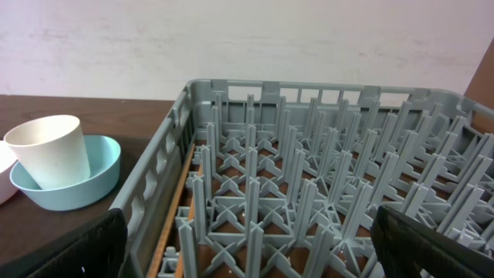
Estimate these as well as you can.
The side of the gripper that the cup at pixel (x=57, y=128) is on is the left.
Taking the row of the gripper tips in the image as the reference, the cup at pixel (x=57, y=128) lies above it.
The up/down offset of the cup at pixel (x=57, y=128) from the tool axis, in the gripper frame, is 4.9 cm down.
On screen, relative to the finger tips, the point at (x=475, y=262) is lower.
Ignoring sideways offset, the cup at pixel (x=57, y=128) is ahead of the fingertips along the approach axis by 21.9 cm.
